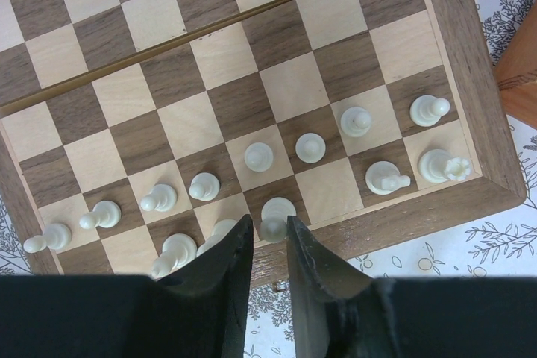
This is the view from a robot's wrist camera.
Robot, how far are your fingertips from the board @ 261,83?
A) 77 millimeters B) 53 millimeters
A
